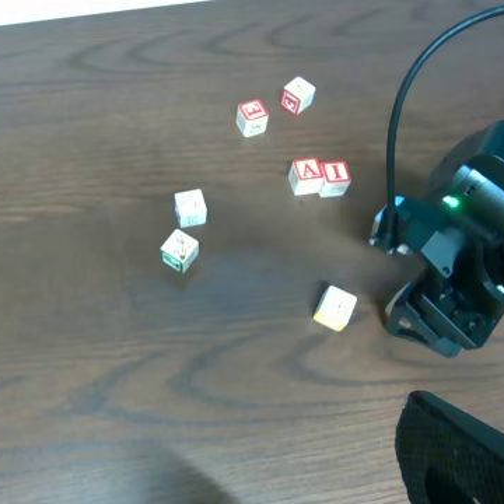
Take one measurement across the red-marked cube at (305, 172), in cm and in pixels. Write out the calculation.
Physical size ≈ 4.1 cm
Endpoints: (304, 158), (308, 193)
Size in the image = √((308 - 304)² + (193 - 158)²) = 35 px
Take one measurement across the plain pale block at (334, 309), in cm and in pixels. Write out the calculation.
Physical size ≈ 3.7 cm
Endpoints: (327, 325), (343, 292)
Size in the image = √((343 - 327)² + (325 - 292)²) = 37 px
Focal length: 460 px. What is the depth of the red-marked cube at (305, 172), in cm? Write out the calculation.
Distance = focal length · physical size / size in the image = 460 · 4.1 / 35 = 53.9 cm
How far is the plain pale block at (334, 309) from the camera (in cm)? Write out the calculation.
Distance = focal length · physical size / size in the image = 460 · 3.7 / 37 = 46.0 cm
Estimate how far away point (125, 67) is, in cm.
63.9
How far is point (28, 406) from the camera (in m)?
0.436
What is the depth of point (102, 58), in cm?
64.9
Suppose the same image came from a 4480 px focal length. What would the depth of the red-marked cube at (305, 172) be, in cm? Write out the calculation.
Distance = focal length · physical size / size in the image = 4480 · 4.1 / 35 = 524.8 cm
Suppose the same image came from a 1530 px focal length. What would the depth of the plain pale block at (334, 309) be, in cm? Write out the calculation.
Distance = focal length · physical size / size in the image = 1530 · 3.7 / 37 = 153.0 cm
